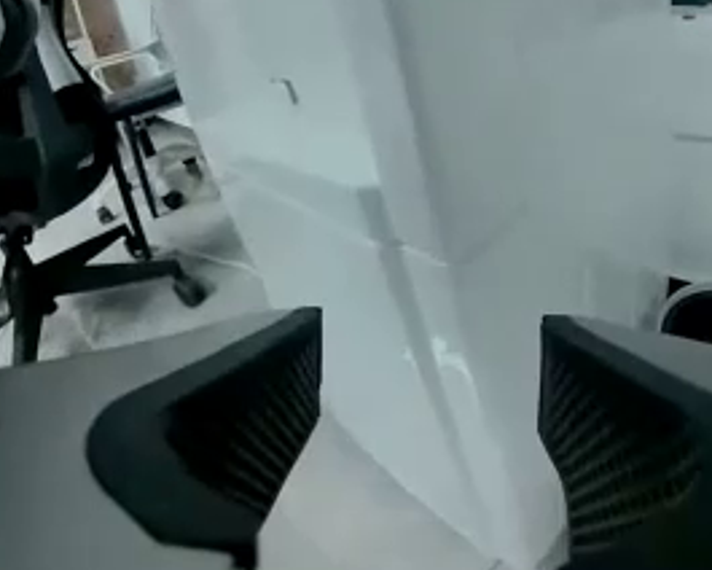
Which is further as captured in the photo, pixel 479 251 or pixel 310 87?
pixel 310 87

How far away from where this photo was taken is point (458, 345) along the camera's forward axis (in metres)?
0.148

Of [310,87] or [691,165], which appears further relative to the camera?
[691,165]

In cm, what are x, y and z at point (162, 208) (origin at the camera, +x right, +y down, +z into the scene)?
(-64.6, -21.8, 132.3)

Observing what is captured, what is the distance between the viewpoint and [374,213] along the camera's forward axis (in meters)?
0.134

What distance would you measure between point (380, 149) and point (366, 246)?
0.047m

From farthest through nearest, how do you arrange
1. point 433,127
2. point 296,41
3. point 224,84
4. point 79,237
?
point 79,237 → point 224,84 → point 296,41 → point 433,127

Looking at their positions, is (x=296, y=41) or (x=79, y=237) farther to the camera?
(x=79, y=237)

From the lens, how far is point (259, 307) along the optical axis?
0.801 metres

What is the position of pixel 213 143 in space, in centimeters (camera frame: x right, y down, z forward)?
(-11.3, -10.2, 30.0)

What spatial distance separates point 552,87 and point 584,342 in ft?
0.325

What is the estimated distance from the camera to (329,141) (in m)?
0.176

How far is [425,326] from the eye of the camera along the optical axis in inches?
6.19

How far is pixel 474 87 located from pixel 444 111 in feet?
0.048

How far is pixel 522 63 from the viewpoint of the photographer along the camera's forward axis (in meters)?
0.111

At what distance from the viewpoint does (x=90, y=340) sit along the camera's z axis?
2.811ft

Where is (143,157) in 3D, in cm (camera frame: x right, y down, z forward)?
(-79.0, -41.1, 139.6)

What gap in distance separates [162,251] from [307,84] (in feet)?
3.431

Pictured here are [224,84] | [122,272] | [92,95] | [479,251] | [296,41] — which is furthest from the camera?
[122,272]

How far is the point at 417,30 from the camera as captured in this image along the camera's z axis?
84 mm

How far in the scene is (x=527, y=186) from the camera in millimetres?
134

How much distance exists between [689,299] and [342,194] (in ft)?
1.074
